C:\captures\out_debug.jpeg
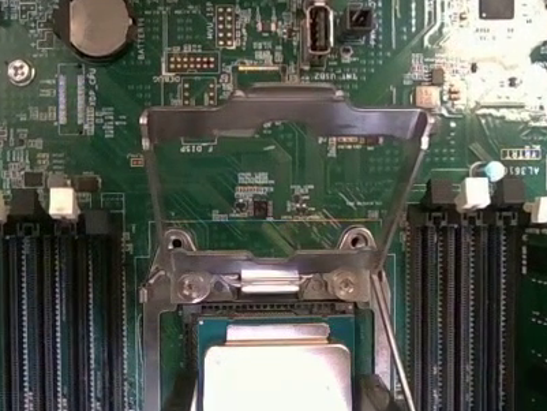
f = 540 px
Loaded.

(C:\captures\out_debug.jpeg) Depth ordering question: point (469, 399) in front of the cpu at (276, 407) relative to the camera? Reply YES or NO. NO
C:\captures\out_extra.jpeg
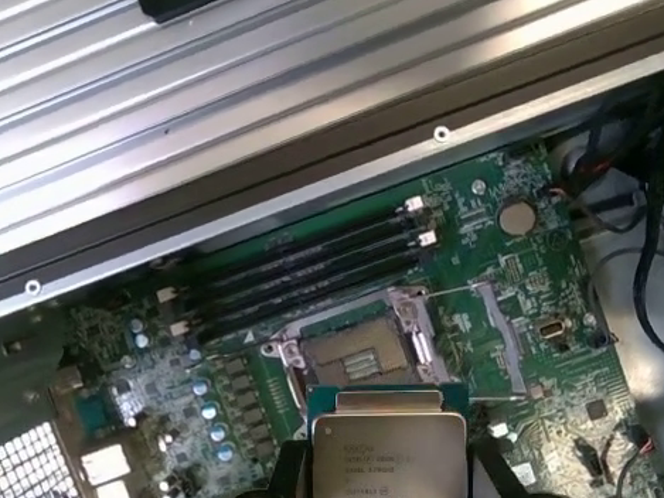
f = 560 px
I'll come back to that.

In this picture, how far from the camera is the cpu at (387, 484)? 133 mm
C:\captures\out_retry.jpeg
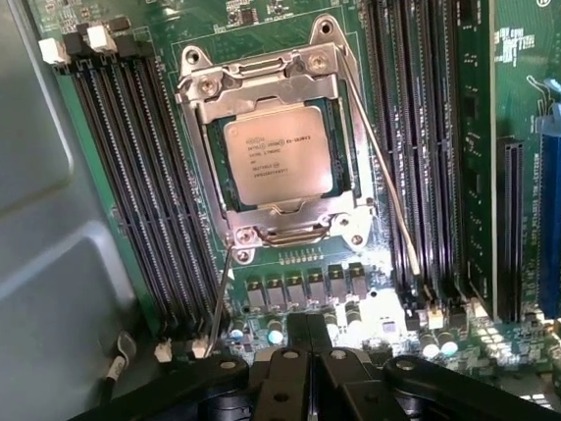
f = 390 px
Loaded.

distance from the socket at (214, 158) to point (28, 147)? 74 mm
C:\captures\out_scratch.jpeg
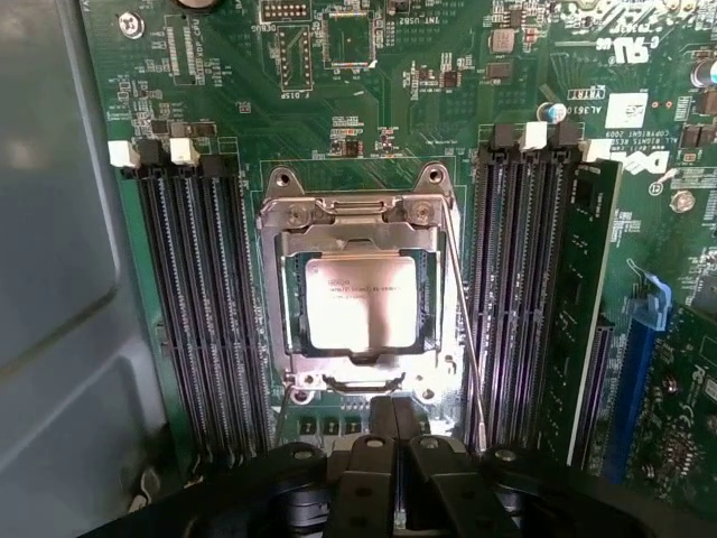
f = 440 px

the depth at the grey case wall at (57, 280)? 137 mm
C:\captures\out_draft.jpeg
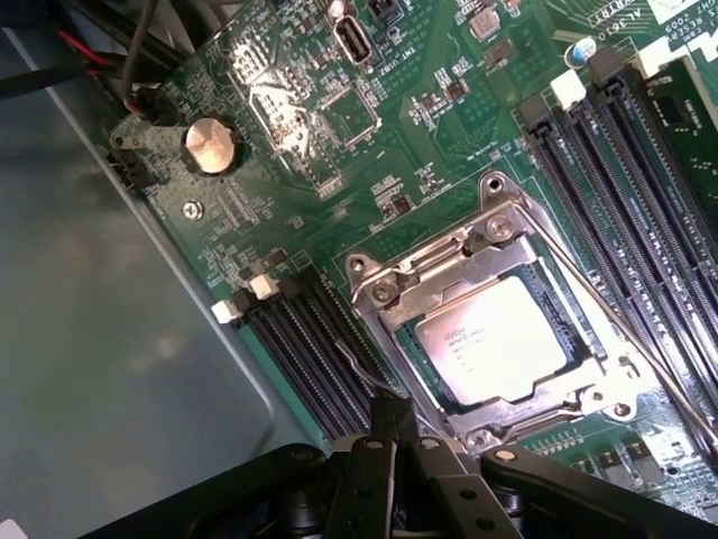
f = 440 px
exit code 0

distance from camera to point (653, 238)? 138 mm
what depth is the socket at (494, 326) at 154 mm
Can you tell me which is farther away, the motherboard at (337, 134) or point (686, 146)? The motherboard at (337, 134)
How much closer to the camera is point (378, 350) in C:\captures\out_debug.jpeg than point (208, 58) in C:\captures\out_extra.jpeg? 191 mm
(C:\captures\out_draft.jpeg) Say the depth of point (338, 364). 180 mm
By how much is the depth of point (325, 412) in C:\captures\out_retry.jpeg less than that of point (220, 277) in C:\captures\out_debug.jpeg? 57 mm
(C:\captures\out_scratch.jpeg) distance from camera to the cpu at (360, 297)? 171 mm
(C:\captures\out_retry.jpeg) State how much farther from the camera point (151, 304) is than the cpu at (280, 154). 40 mm
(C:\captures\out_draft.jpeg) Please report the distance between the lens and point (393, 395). 174 mm
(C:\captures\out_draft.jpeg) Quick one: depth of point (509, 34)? 134 mm
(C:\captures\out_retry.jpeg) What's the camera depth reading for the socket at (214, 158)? 174 mm
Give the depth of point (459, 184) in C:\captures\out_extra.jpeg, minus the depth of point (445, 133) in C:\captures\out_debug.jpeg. 153 mm
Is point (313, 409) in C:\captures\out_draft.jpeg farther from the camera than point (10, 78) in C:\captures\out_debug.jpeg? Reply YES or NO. YES
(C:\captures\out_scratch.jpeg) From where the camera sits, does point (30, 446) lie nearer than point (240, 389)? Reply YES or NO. YES
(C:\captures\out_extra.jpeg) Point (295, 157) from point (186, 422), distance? 218 mm
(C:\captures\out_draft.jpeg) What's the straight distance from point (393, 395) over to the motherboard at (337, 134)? 101 mm
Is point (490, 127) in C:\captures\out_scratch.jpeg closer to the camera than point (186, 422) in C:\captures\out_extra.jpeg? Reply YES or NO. YES
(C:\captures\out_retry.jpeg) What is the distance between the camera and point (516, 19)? 148 mm
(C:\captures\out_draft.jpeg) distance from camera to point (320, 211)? 165 mm
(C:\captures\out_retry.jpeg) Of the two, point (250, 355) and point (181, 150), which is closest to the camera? Point (181, 150)
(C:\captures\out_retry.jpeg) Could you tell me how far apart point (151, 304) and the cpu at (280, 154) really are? 109 mm
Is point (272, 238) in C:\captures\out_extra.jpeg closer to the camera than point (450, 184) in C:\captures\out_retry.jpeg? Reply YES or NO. NO
